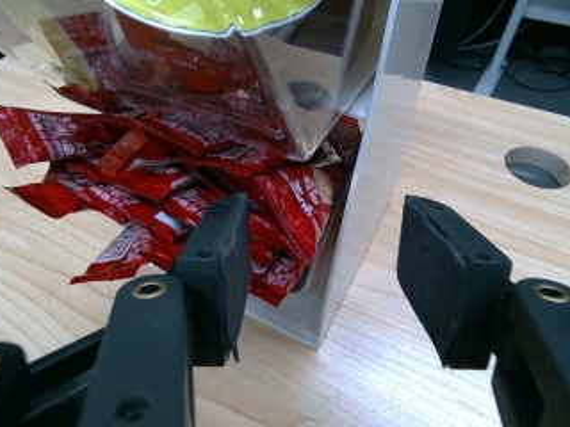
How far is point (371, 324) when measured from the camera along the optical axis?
0.217 m

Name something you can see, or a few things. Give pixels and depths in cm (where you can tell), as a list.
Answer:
- white side wall (380, 161)
- sachets (182, 187): 15.4 cm

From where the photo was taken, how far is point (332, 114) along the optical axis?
120 mm

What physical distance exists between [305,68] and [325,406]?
6.39 inches

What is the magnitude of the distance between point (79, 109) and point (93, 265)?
11.47 inches

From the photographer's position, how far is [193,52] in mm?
87

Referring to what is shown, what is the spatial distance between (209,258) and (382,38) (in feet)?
0.303

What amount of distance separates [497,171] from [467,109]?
0.277ft

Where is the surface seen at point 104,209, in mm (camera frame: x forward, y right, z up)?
(153, -71, 2)

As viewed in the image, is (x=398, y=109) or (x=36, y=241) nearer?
(x=398, y=109)

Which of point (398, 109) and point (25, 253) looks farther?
point (25, 253)

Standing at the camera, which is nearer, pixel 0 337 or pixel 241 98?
pixel 241 98

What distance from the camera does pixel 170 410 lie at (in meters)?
0.047

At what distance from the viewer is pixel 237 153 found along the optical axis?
5.03 inches

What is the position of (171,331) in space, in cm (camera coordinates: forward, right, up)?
(6.1, -1.8, -1.9)

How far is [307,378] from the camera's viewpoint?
0.653 feet

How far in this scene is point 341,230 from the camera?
0.158 m

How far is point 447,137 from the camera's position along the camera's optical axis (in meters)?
0.326
